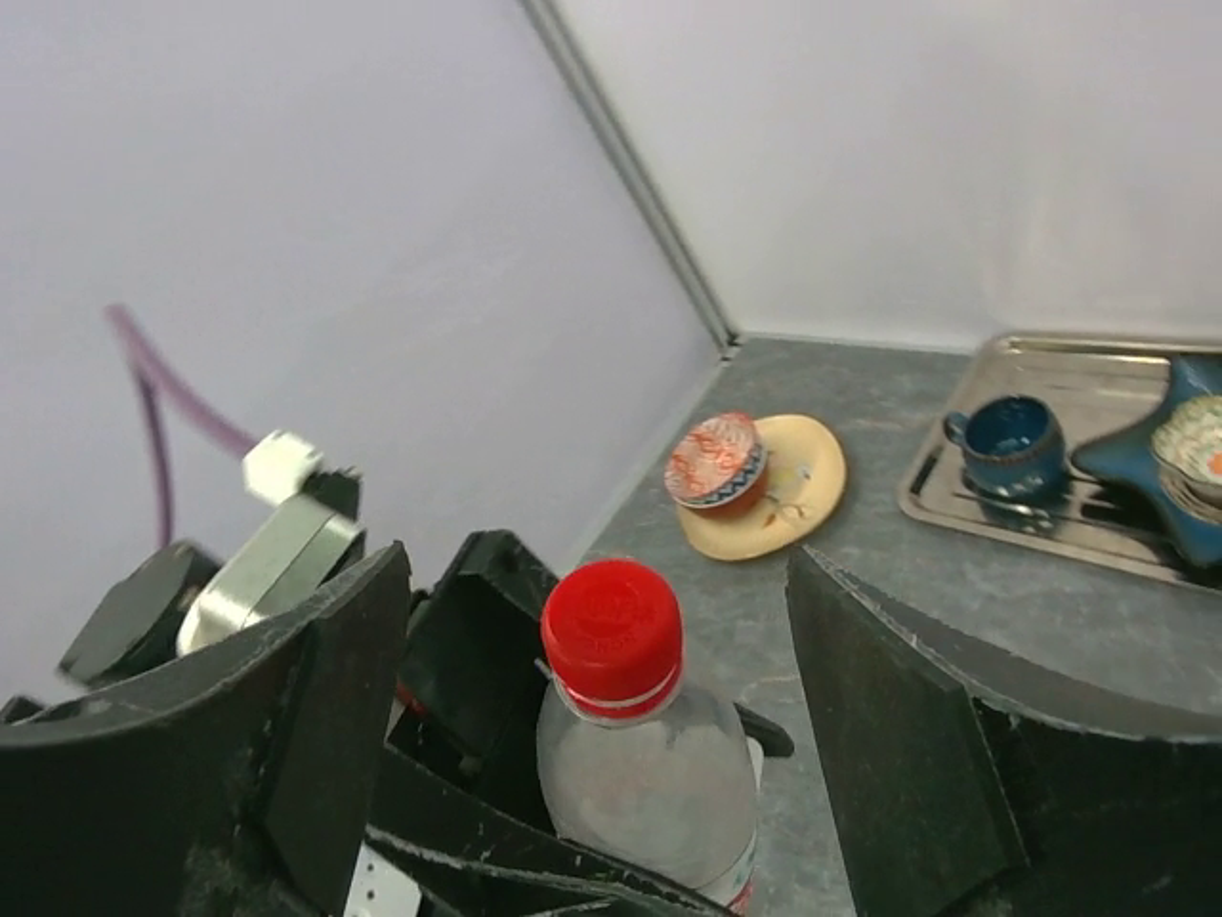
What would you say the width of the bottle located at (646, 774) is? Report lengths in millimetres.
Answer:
63 millimetres, roughly.
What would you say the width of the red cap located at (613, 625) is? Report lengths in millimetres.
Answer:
31 millimetres, roughly.
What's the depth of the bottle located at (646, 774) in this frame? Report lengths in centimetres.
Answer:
Maybe 20.4 centimetres.
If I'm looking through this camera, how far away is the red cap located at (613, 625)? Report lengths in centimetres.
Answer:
Looks like 16.5 centimetres.
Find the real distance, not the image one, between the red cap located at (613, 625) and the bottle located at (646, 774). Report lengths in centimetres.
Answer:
Around 6.4 centimetres.
